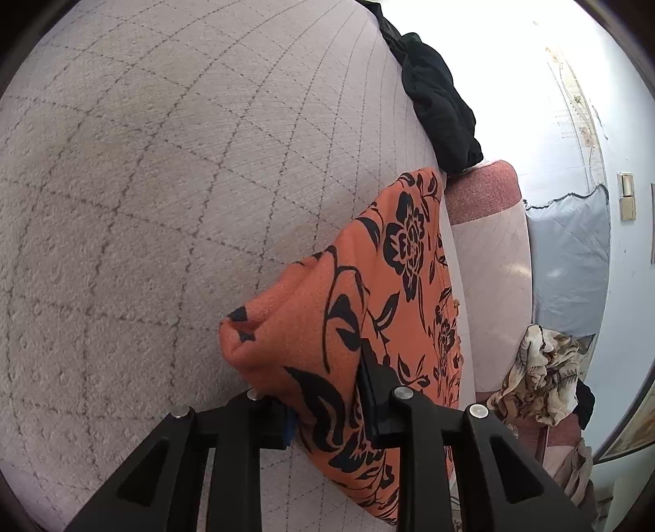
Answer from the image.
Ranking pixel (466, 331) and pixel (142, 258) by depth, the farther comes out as pixel (466, 331).
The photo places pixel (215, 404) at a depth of 8 cm.
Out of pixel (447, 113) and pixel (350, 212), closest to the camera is pixel (350, 212).
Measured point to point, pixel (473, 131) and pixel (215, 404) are 59 cm apart.
